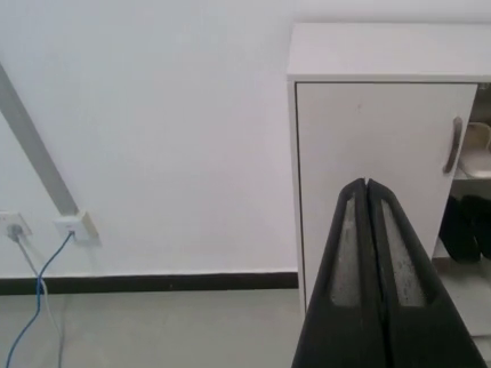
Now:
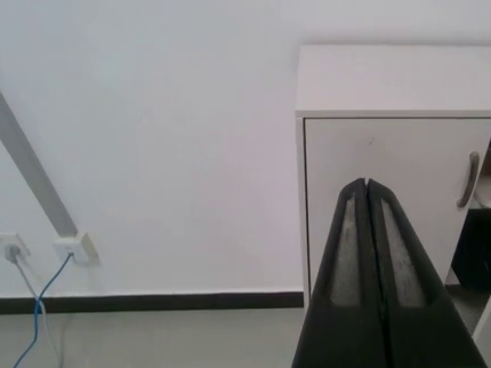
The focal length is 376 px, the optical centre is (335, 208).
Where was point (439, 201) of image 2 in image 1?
[425, 167]
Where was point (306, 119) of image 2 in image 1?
[297, 83]
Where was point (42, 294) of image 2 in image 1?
[43, 272]
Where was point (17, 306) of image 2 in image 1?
[19, 287]
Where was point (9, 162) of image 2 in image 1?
[12, 140]
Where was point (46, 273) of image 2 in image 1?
[47, 252]
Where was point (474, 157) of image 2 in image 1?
[457, 123]
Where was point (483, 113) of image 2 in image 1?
[466, 78]
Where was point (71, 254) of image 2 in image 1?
[72, 232]
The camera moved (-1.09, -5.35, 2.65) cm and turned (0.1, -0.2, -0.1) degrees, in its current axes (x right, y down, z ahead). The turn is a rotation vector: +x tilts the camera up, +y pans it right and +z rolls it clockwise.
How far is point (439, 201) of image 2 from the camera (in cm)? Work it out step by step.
Match in image 1: (425, 167)
Lens distortion: small
Corrected for the turn = (425, 167) rotated by (-0.1, 0.2, 0.1) degrees = (426, 168)
Disparity in y = 168 − 201 = -33 px
Pixels from centre = 168 − 208 = -40 px
Depth = (focal length × move down − pixels from centre × move ahead) / disparity = (376 × (-5.35) − (-40) × 2.65) / (-33) = (-2011.6 − (-106)) / (-33) = -1905.6 / (-33) = 57.7 cm
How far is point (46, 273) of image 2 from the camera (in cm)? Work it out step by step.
Match in image 1: (47, 252)
Lens distortion: small
Corrected for the turn = (47, 252) rotated by (-0.1, 0.2, 0.1) degrees = (49, 252)
Disparity in y = 252 − 273 = -21 px
Pixels from centre = 252 − 208 = 44 px
Depth = (focal length × move down − pixels from centre × move ahead) / disparity = (376 × (-5.35) − 44 × 2.65) / (-21) = (-2011.6 − 116.6) / (-21) = -2128.2 / (-21) = 101.3 cm
